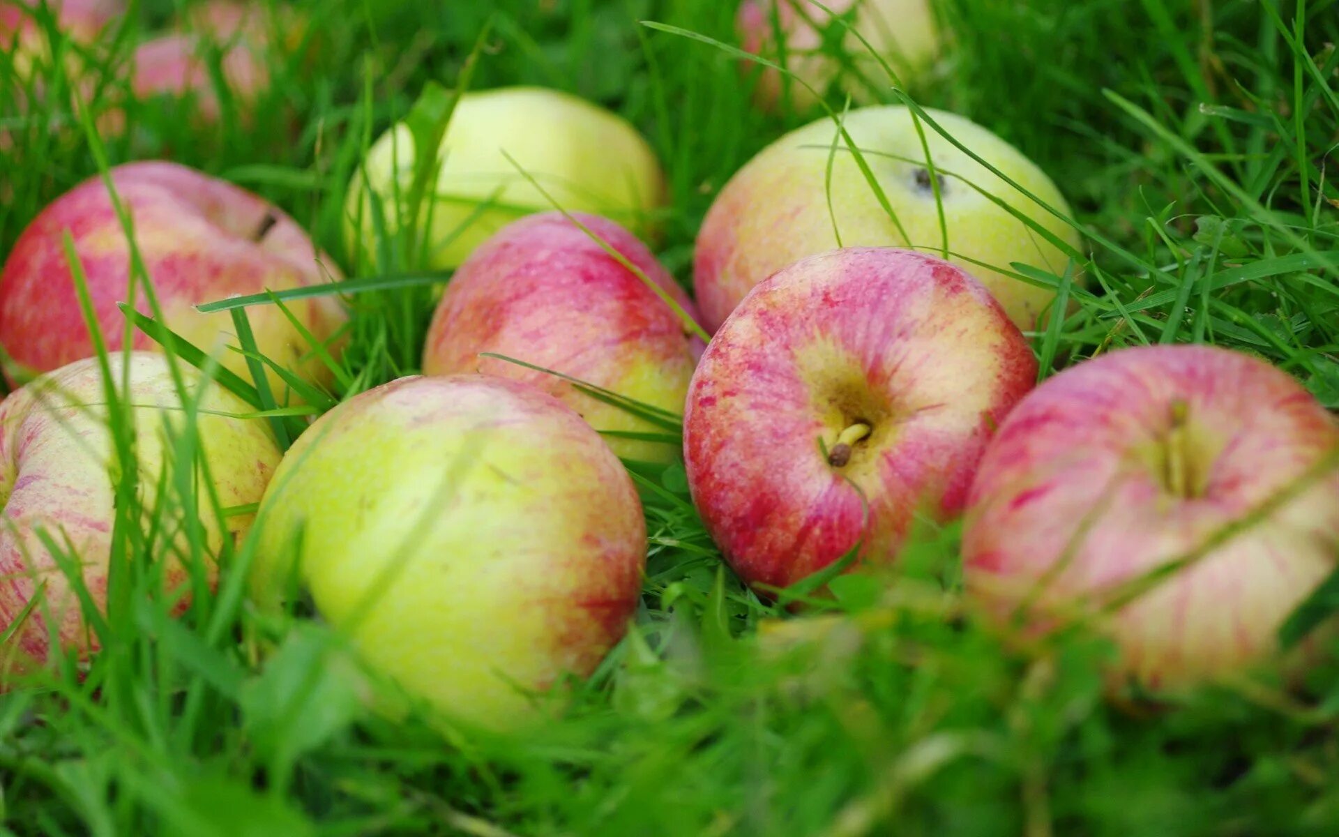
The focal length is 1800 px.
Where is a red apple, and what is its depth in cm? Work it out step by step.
Position in the image: (845, 409)
Opposite edges: (708, 529), (985, 288)
Apparent size = √((985 − 708)² + (529 − 288)²) = 367 px
Real size ≈ 7.6 cm
Depth = focal length × real size ÷ apparent size = 1800 × 7.6 ÷ 367 = 37.3 cm
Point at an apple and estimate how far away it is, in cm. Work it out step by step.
Position in the image: (458, 538)
Opposite edges: (276, 474), (635, 602)
Apparent size = √((635 − 276)² + (602 − 474)²) = 381 px
Real size ≈ 7.4 cm
Depth = focal length × real size ÷ apparent size = 1800 × 7.4 ÷ 381 = 35.0 cm
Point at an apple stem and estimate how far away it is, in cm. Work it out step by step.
Position in the image: (1177, 452)
Opposite edges: (1177, 400), (1177, 496)
Apparent size = 496 − 400 = 96 px
Real size ≈ 1.7 cm
Depth = focal length × real size ÷ apparent size = 1800 × 1.7 ÷ 96 = 31.9 cm
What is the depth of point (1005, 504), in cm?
31.9
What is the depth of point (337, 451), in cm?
35.9
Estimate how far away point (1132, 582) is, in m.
0.300
